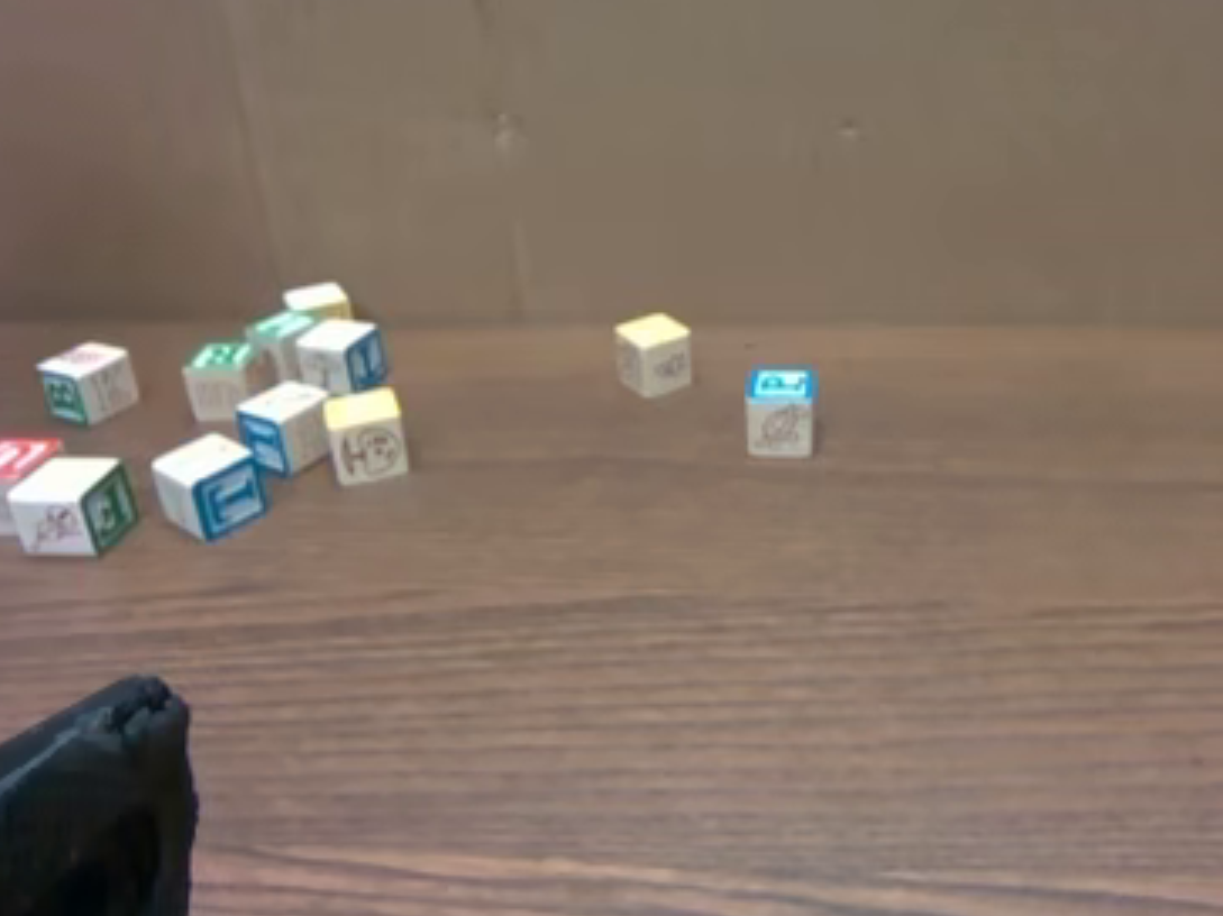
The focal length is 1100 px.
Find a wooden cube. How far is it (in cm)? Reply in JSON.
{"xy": [72, 506], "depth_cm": 43.5}
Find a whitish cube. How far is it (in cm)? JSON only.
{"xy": [207, 476], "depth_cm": 45.1}
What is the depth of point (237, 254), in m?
0.663
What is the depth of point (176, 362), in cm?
60.6
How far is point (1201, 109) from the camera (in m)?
0.572
